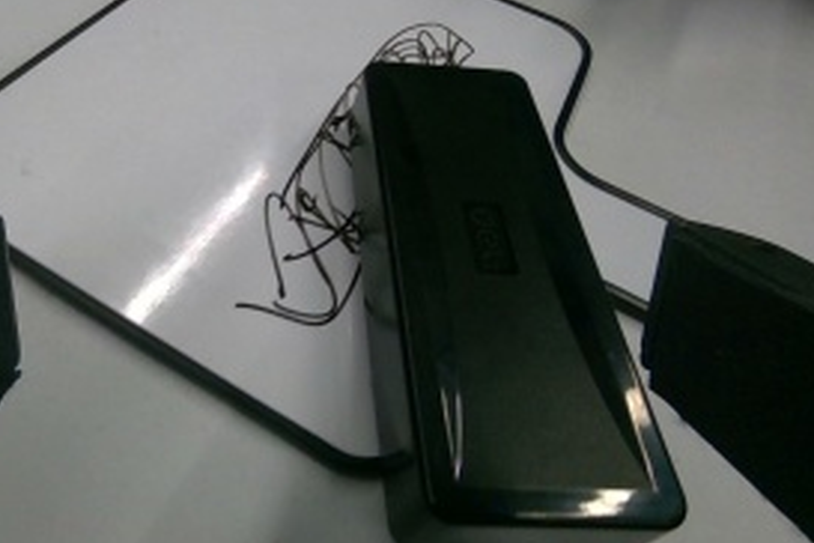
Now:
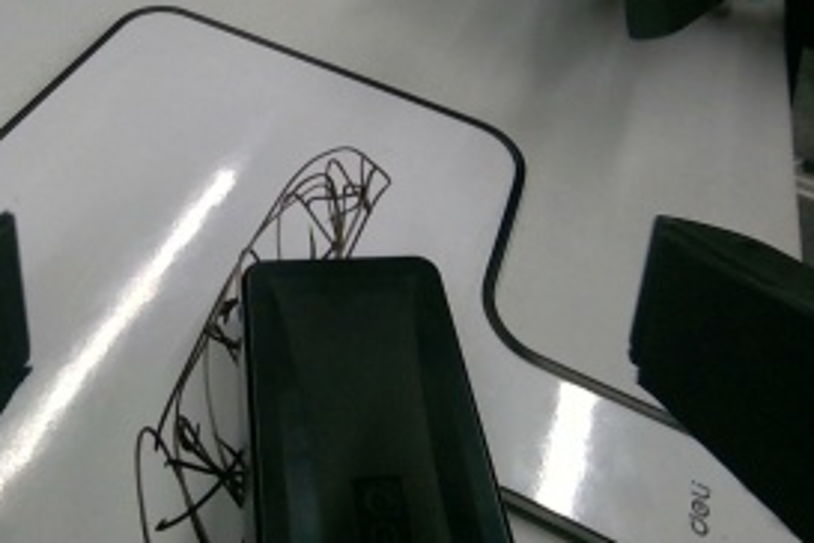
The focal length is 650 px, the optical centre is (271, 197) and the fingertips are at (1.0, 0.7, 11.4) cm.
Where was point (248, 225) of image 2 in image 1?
[353, 68]
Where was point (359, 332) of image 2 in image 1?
[463, 112]
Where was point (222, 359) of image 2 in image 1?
[333, 155]
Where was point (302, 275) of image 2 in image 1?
[417, 73]
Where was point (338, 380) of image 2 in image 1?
[447, 139]
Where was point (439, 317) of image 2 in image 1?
[528, 111]
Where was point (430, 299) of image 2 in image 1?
[520, 97]
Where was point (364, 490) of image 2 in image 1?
[470, 210]
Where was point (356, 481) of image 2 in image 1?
[464, 204]
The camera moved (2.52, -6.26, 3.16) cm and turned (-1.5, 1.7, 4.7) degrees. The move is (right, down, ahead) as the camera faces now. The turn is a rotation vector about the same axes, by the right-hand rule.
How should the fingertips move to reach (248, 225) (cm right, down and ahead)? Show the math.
In image 1: (353, 68)
Lens distortion: small
With the camera's turn undone = (353, 68) rotated by (1.5, -1.7, -4.7) degrees = (322, 45)
Shift in y = 45 − 225 = -180 px
Pixels from centre = 45 − 197 = -152 px
Depth = (focal length × move down − pixels from centre × move ahead) / shift = (650 × (-6.26) − (-152) × 3.16) / (-180) = (-4069 − (-480.32)) / (-180) = -3588.68 / (-180) = 19.9 cm
Right of the camera = (x − centre x) × depth / focal length = (248 − 271) × 19.9 / 650 = -0.7 cm
Down from the camera = (y − centre y) × depth / focal length = (225 − 197) × 19.9 / 650 = 0.9 cm
Offset = (right, down, depth) − fingertips = (-0.7, 0.9, 19.9) − (1.0, 0.7, 11.4) = (-1.7, 0.2, 8.5) cm
If I closed now, would that point be between the fingertips? no
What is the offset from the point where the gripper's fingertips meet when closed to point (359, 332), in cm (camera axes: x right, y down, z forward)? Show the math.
In image 1: (463, 112)
Lens distortion: small
With the camera's turn undone = (463, 112) rotated by (1.5, -1.7, -4.7) degrees = (435, 81)
Shift in y = 81 − 332 = -251 px
Pixels from centre = 81 − 197 = -116 px
Depth = (focal length × move down − pixels from centre × move ahead) / shift = (650 × (-6.26) − (-116) × 3.16) / (-251) = (-4069 − (-366.56)) / (-251) = -3702.44 / (-251) = 14.8 cm
Right of the camera = (x − centre x) × depth / focal length = (359 − 271) × 14.8 / 650 = 2.0 cm
Down from the camera = (y − centre y) × depth / focal length = (332 − 197) × 14.8 / 650 = 3.1 cm
Offset = (right, down, depth) − fingertips = (2.0, 3.1, 14.8) − (1.0, 0.7, 11.4) = (1.0, 2.4, 3.4) cm
If I closed now, would that point be between the fingertips? no
